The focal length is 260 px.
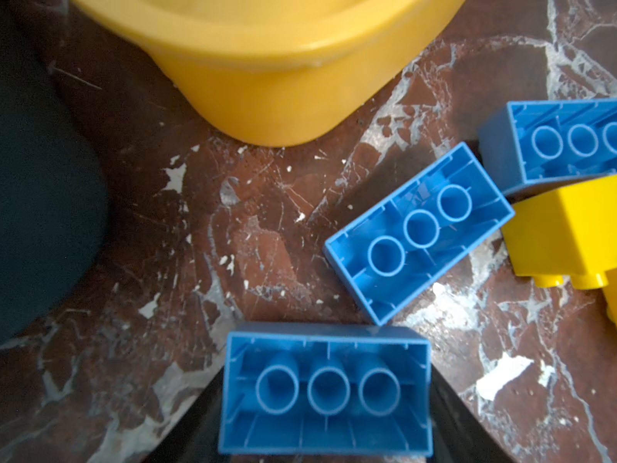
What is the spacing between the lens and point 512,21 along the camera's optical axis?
0.129 m

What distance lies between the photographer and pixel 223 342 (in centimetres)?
10.4

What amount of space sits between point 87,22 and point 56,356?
0.428 feet

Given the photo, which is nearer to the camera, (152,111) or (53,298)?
(53,298)

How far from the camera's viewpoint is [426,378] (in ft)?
0.255

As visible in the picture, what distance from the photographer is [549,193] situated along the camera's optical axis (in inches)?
3.42

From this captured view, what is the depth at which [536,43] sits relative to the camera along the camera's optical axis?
0.417ft

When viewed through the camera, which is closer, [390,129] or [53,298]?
[53,298]

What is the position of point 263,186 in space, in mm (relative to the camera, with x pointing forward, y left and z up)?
(114, 19, 18)

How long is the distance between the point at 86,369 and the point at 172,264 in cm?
4.5

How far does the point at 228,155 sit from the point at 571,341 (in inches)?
6.62

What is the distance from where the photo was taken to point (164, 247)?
0.358ft

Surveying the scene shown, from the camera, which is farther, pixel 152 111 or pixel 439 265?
pixel 152 111

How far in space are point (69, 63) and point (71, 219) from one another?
79 mm

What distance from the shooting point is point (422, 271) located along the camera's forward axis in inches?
3.77

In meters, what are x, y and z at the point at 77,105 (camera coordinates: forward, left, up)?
(0.117, 0.096, 0.049)

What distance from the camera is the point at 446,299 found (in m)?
0.107
